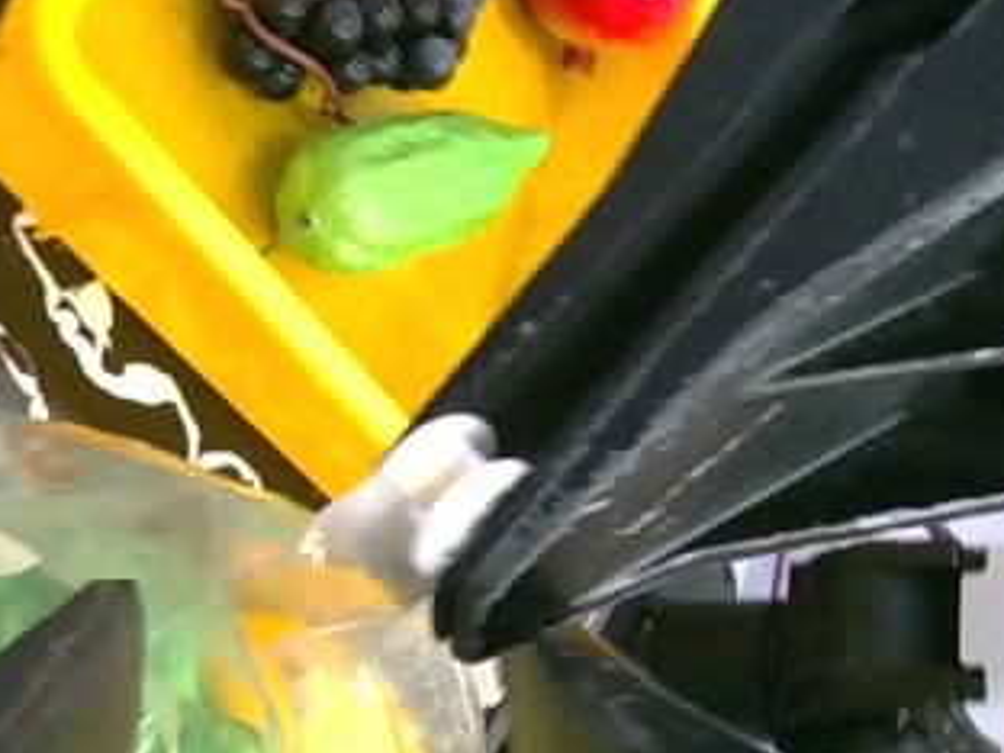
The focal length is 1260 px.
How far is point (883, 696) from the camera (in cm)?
45.5
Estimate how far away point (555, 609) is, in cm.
12.7
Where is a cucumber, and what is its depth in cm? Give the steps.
Location: (407, 188)
Edges: (399, 115), (424, 252)
Apparent size = √((424 − 399)² + (252 − 115)²) = 139 px
Actual size ≈ 4.4 cm
Distance = focal length × actual size ÷ apparent size = 1260 × 4.4 ÷ 139 = 39.9 cm
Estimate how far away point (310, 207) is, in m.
0.38
